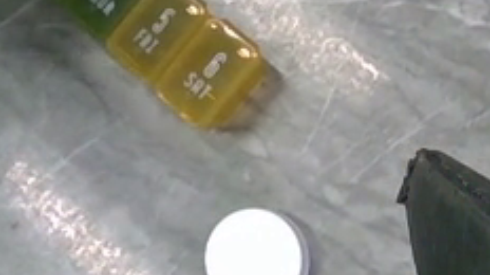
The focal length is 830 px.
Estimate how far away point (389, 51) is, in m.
0.333
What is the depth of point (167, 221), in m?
0.346
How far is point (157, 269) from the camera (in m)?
0.343
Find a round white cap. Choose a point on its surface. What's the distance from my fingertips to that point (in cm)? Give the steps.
Where the fingertips would meet: pixel (167, 170), depth ≈ 14.9 cm
Round white cap: pixel (254, 252), depth ≈ 32.0 cm
Ahead = object depth - fingertip depth = 32.0 - 14.9 = 17.1 cm
Right of the fingertips ≈ 2.7 cm
Down from the fingertips ≈ 5.3 cm
Distance = sqrt(ahead^2 + right^2 + down^2) = sqrt(17.1^2 + 2.7^2 + 5.3^2) = 18.1 cm
